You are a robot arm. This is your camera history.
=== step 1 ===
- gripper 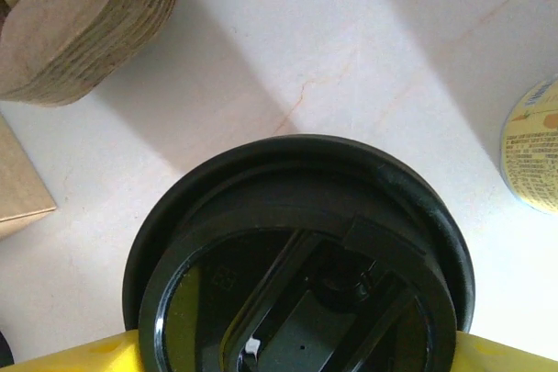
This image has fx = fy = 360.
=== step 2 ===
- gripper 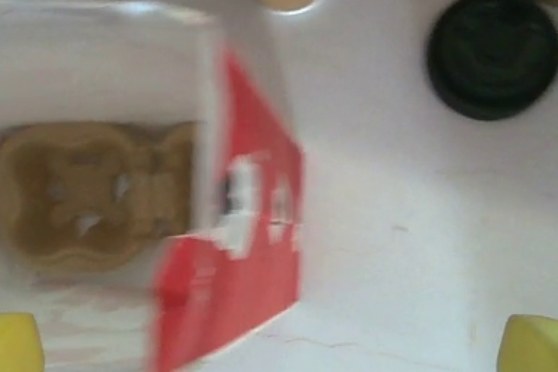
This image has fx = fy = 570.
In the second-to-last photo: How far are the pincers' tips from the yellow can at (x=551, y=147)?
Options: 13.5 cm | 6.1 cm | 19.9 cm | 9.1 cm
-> 13.5 cm
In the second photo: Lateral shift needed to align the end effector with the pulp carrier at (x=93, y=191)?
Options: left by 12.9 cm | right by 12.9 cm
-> left by 12.9 cm
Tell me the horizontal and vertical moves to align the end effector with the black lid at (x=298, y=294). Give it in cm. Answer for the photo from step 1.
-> Right by 0.0 cm; up by 1.9 cm
